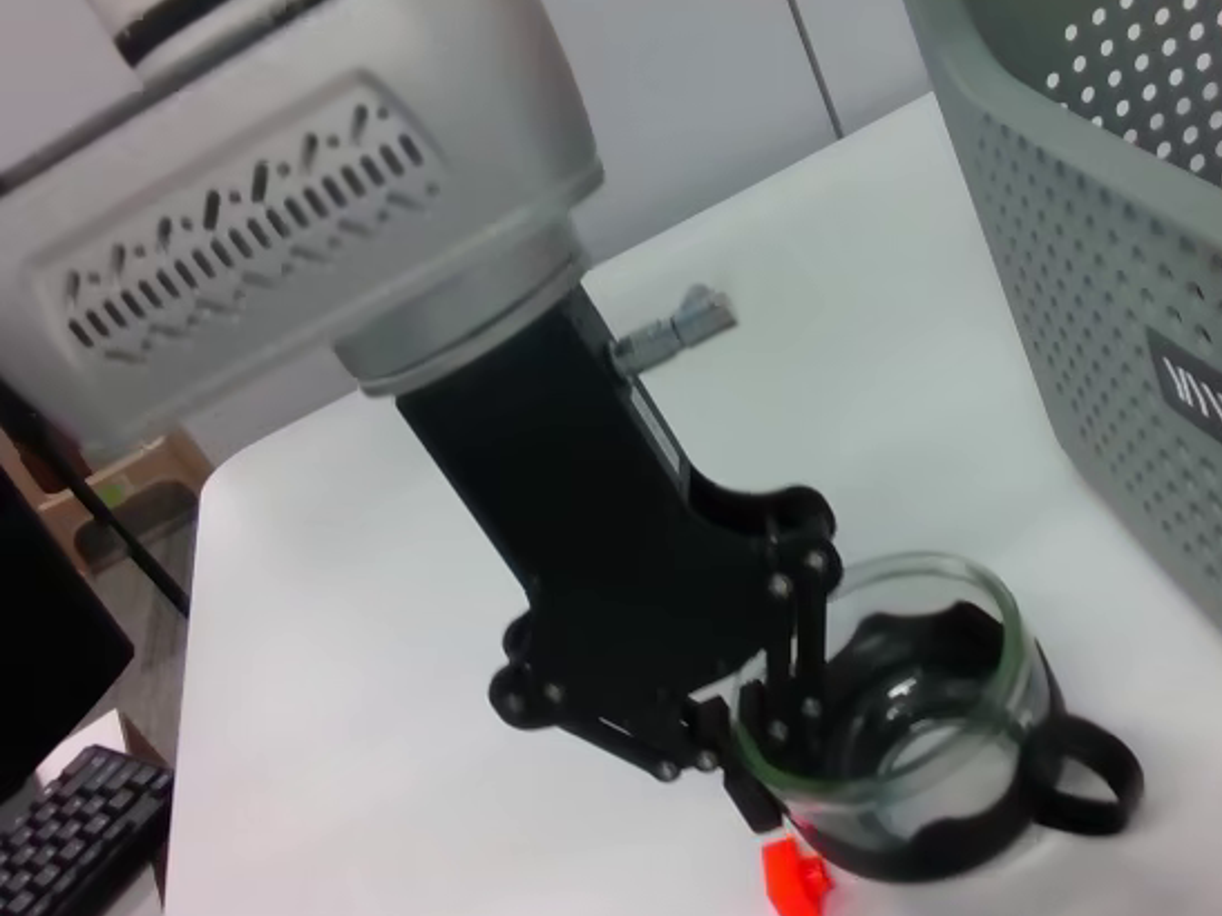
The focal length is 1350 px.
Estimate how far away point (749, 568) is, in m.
0.285
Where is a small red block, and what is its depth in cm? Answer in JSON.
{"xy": [794, 881], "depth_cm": 33.3}
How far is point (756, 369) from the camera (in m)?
0.561
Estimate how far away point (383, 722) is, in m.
0.473
